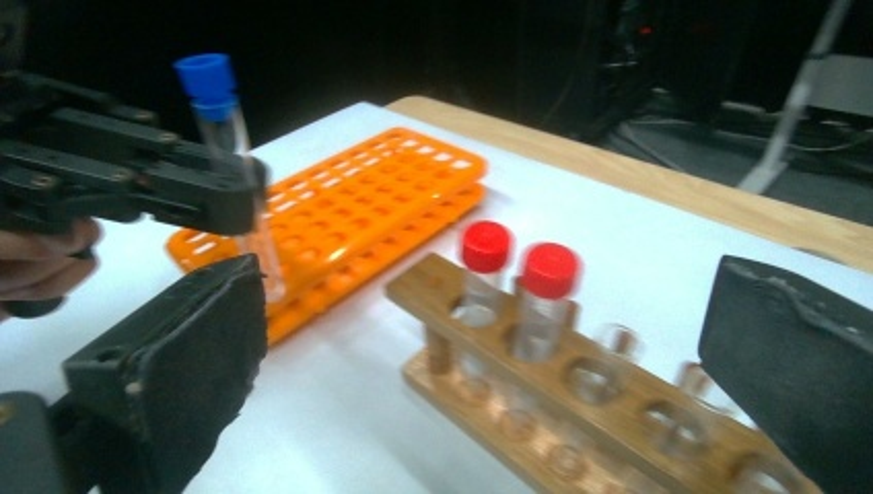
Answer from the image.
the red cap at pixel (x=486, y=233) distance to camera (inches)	6.9
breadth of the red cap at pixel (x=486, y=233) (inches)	0.7
